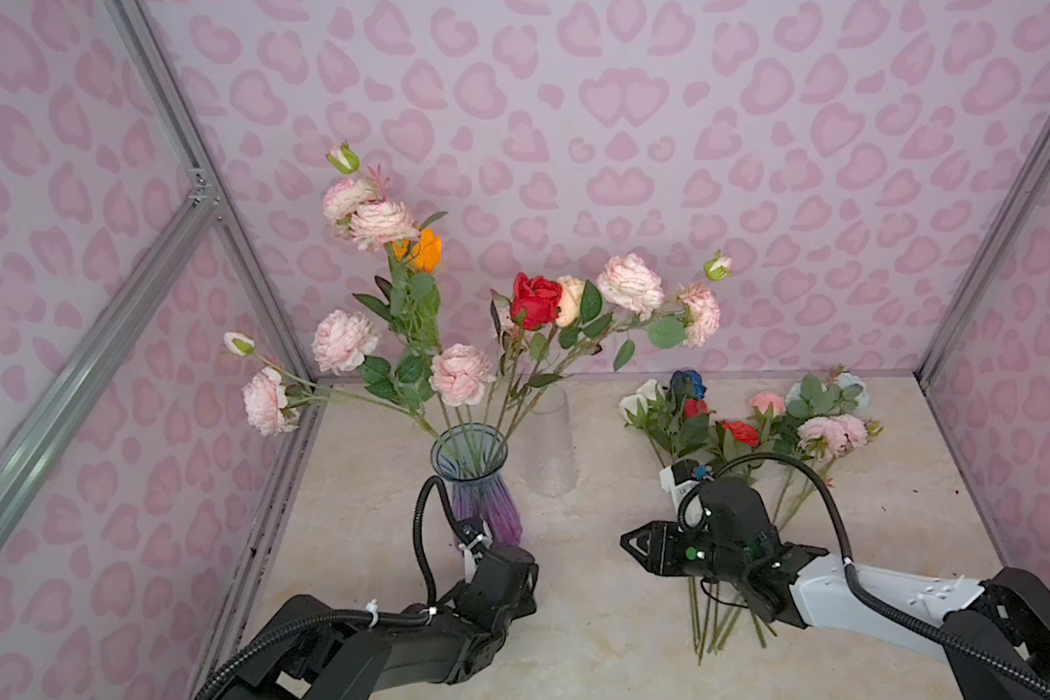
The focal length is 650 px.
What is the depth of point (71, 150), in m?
0.733
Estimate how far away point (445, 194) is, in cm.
99.3
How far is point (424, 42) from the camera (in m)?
0.840
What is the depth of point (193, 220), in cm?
88.7
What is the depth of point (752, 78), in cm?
87.9
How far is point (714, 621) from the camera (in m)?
0.918
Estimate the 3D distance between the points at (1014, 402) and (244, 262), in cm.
125.2
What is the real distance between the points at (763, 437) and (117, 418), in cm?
92.8
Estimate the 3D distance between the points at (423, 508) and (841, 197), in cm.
78.5
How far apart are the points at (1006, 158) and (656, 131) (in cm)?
51.7
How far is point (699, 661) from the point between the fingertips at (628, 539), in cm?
19.2
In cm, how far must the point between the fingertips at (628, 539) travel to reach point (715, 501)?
21.0
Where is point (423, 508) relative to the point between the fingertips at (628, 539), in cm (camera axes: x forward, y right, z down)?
-17.7, -23.8, -6.3
